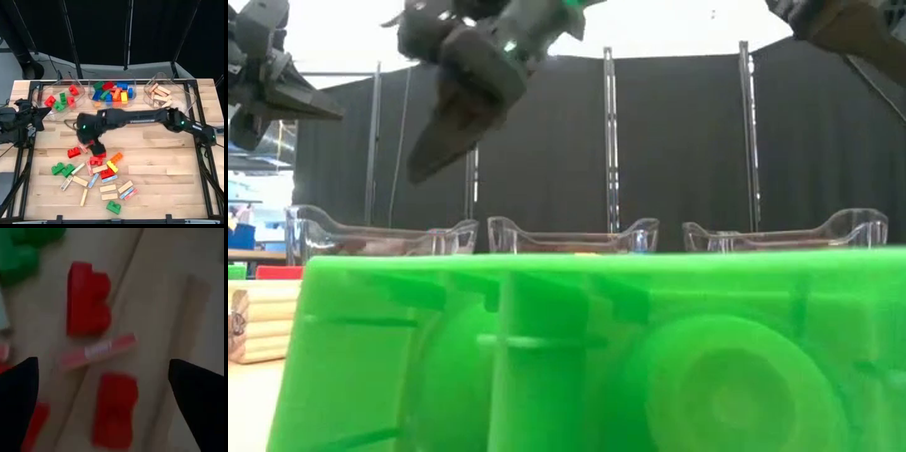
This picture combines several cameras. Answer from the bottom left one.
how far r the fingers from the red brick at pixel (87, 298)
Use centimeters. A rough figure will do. 11 cm.
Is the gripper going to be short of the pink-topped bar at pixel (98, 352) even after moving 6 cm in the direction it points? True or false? True.
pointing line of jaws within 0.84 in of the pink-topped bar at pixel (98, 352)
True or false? False.
